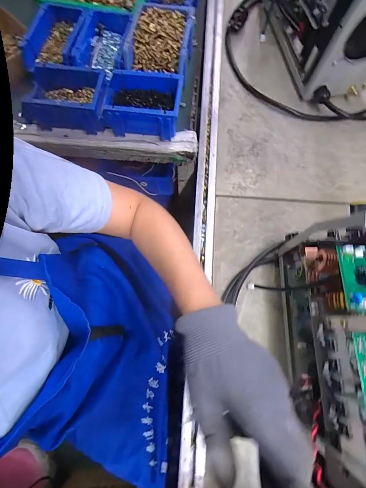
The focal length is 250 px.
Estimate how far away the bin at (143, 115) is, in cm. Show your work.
Edge pixels: (103, 105), (179, 105)
Actual size: about 15.2 cm
Size in the image = 179 - 103 = 76 px
Distance = focal length * actual size / size in the image = 250 * 15.2 / 76 = 50.0 cm
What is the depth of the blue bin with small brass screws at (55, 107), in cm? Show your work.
Edge pixels: (21, 101), (103, 101)
Actual size: about 16.4 cm
Size in the image = 103 - 21 = 82 px
Distance = focal length * actual size / size in the image = 250 * 16.4 / 82 = 50.0 cm
